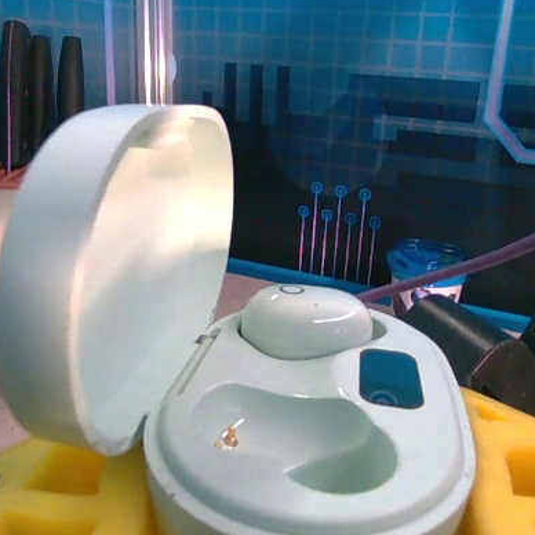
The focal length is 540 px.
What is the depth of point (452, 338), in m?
0.156
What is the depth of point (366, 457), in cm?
6.3
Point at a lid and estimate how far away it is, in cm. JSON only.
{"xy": [113, 261], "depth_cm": 7.2}
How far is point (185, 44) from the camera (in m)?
0.815
